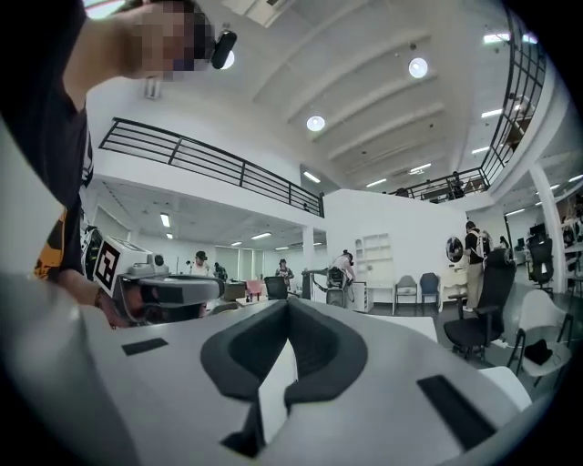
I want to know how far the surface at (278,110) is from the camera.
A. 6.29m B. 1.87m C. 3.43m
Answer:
C.
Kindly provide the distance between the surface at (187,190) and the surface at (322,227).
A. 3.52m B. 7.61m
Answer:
A.
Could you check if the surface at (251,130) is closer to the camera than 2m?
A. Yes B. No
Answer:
B.
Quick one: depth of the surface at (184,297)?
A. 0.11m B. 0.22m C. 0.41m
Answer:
A.
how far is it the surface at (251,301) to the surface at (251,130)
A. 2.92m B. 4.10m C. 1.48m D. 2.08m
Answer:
B.
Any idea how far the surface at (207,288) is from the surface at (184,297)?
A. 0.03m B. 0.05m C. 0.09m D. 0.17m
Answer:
A.
